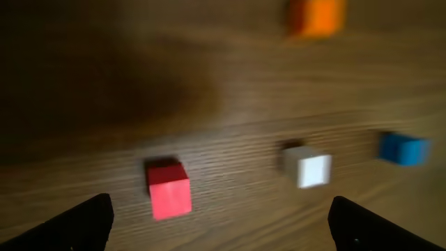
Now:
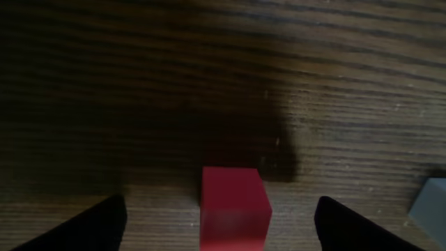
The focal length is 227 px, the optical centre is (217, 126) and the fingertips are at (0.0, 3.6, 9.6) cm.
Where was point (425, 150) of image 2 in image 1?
[276, 132]
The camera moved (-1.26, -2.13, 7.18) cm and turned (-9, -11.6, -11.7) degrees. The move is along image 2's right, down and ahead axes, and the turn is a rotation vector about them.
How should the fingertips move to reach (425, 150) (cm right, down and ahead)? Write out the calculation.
Match in image 1: (276, 132)
Lens distortion: small
Corrected for the turn = (276, 132) rotated by (9, 11.6, 11.7) degrees = (330, 113)
Parallax in x = 330 − 425 = -95 px
Pixels from centre = 330 − 217 = 113 px
Depth = (focal length × move right − pixels from centre × move ahead) / parallax = (227 × (-1.26) − 113 × 7.18) / (-95) = (-286.02 − 811.34) / (-95) = -1097.36 / (-95) = 11.6 cm
Right of the camera = (x − centre x) × depth / focal length = (425 − 217) × 11.6 / 227 = 10.6 cm
Down from the camera = (y − centre y) × depth / focal length = (150 − 126) × 11.6 / 227 = 1.2 cm
From the fingertips = (right, down, depth) − fingertips = (10.6, 1.2, 11.6) − (0.0, 3.6, 9.6) = (10.6, -2.4, 2.0) cm
If I closed now, would that point be between the fingertips? no
